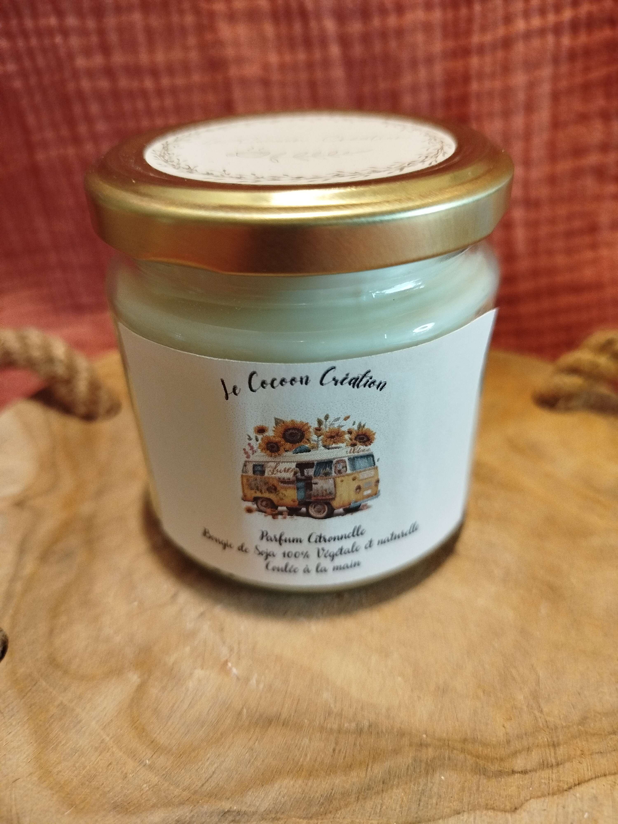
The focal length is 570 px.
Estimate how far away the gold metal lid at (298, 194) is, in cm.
10.1
